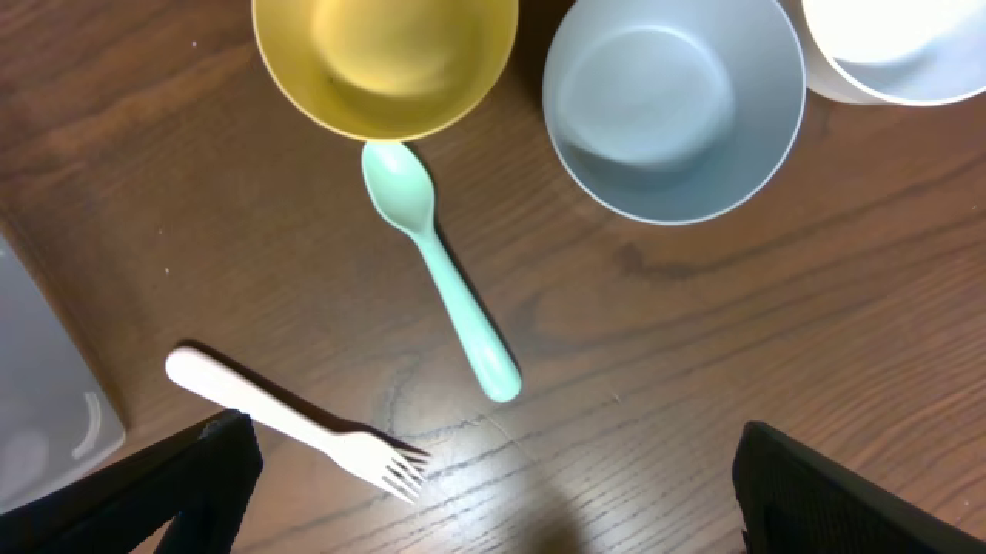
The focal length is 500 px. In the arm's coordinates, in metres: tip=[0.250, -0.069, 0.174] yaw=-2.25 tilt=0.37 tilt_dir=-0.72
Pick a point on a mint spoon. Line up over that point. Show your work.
Mint spoon: at (395, 176)
Where the gripper would land: (485, 318)
Gap right in the picture: about -0.048 m
Gap up in the picture: about 0.077 m
Picture right, in the arm's axes = (cos(yaw), sin(yaw)) = (cos(-2.25), sin(-2.25)) = (-0.628, -0.778)
Picture up, in the arm's axes = (-sin(yaw), cos(yaw)) = (0.778, -0.628)
Move = gap right * picture right + gap up * picture up = -0.048 * (-0.628, -0.778) + 0.077 * (0.778, -0.628) = (0.090, -0.011) m
Target = tip + move = (0.250, -0.069) + (0.090, -0.011) = (0.340, -0.080) m
Length of the move = sqrt(0.090^2 + (-0.011)^2) = 0.091 m
Lined up before moving (within 0.02 m)? 0.091 >= 0.02, so no
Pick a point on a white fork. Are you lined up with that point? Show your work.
White fork: at (361, 453)
Where the gripper would land: (485, 318)
Gap right in the picture: about -0.070 m
Gap up in the picture: about -0.080 m
Picture right, in the arm's axes = (cos(yaw), sin(yaw)) = (cos(-2.25), sin(-2.25)) = (-0.628, -0.778)
Picture up, in the arm's axes = (-sin(yaw), cos(yaw)) = (0.778, -0.628)
Move = gap right * picture right + gap up * picture up = -0.070 * (-0.628, -0.778) + (-0.080) * (0.778, -0.628) = (-0.018, 0.105) m
Target = tip + move = (0.250, -0.069) + (-0.018, 0.105) = (0.232, 0.036) m
Length of the move = sqrt((-0.018)^2 + 0.105^2) = 0.107 m
Lined up (within 0.02 m)? 0.107 >= 0.02, so no
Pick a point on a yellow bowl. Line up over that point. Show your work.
Yellow bowl: at (385, 66)
Where the gripper would land: (485, 318)
Gap right in the picture: about -0.054 m
Gap up in the picture: about 0.135 m
Picture right, in the arm's axes = (cos(yaw), sin(yaw)) = (cos(-2.25), sin(-2.25)) = (-0.628, -0.778)
Picture up, in the arm's axes = (-sin(yaw), cos(yaw)) = (0.778, -0.628)
Move = gap right * picture right + gap up * picture up = -0.054 * (-0.628, -0.778) + 0.135 * (0.778, -0.628) = (0.139, -0.043) m
Target = tip + move = (0.250, -0.069) + (0.139, -0.043) = (0.389, -0.112) m
Length of the move = sqrt(0.139^2 + (-0.043)^2) = 0.145 m
Lined up before moving (within 0.02 m)? 0.145 >= 0.02, so no
